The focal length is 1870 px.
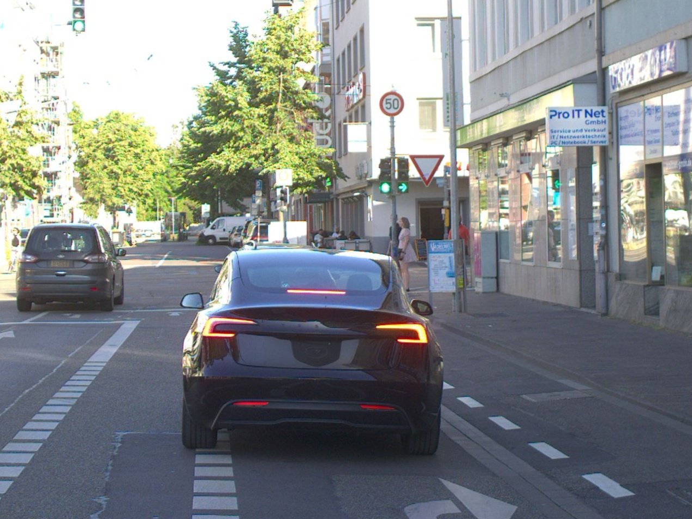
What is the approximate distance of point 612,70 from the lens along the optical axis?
29964 mm

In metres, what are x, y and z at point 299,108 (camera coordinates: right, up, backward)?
(-1.91, 6.16, -76.66)

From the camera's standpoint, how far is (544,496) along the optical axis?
11.6 metres

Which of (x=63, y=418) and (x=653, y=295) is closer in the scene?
(x=63, y=418)

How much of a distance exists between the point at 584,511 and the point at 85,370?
1136 centimetres

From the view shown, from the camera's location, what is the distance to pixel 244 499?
11247 millimetres

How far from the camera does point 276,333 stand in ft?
40.6

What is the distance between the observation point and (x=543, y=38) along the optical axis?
1471 inches

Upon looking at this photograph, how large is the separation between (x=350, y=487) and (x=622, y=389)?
6.40 metres

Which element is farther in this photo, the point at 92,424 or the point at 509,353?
the point at 509,353

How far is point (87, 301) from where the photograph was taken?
35230mm

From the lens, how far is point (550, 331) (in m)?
27.5

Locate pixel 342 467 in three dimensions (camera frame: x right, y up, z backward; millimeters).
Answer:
(-22, -1408, -12737)

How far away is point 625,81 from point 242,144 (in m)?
47.9

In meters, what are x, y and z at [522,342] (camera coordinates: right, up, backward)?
(2.33, -1.09, -24.87)

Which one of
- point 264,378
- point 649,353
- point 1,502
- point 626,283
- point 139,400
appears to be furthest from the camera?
point 626,283

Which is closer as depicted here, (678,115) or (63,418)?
(63,418)

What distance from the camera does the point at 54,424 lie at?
50.4 feet

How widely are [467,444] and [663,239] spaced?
1314cm

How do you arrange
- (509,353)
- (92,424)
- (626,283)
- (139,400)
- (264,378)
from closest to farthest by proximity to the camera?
(264,378), (92,424), (139,400), (509,353), (626,283)

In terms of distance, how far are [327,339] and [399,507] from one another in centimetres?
160

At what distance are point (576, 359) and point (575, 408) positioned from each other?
15.0ft

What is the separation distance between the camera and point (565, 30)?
1360 inches
